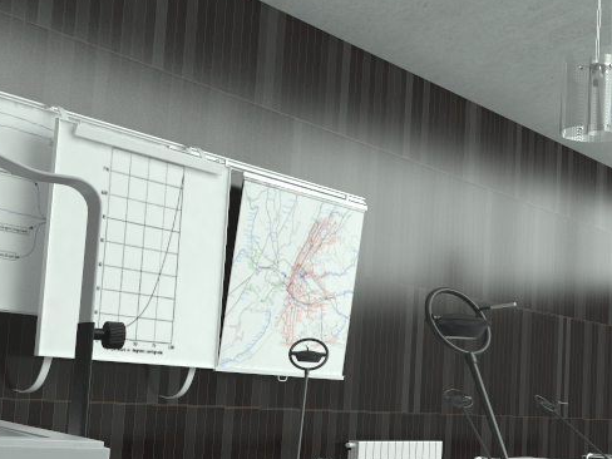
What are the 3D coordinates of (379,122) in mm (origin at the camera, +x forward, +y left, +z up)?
(7552, -489, 717)

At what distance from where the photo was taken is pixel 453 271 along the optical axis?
8.24 meters

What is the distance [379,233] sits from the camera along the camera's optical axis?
24.5 ft

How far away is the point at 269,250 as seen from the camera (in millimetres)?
6304

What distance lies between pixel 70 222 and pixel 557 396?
576 cm

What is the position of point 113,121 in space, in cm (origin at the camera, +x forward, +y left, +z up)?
(558, 97, 55)

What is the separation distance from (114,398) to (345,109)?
2.68 meters

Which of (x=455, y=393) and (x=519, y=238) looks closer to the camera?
(x=455, y=393)

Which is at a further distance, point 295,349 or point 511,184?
point 511,184

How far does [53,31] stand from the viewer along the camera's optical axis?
17.4ft

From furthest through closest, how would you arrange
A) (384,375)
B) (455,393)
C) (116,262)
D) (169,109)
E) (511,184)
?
(511,184), (455,393), (384,375), (169,109), (116,262)

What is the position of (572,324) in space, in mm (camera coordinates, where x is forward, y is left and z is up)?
(9866, -2330, -834)

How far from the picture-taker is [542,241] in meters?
9.45

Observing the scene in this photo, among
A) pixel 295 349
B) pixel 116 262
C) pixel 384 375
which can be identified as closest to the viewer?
pixel 116 262

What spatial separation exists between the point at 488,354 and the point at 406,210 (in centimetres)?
155

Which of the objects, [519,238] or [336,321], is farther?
[519,238]

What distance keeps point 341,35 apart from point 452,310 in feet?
7.34

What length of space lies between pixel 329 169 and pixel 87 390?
5.68 meters

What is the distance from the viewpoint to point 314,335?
6.68 metres

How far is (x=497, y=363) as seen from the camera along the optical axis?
28.6 feet

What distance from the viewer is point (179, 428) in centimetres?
584

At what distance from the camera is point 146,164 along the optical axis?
5431 millimetres

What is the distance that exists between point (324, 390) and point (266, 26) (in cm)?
224
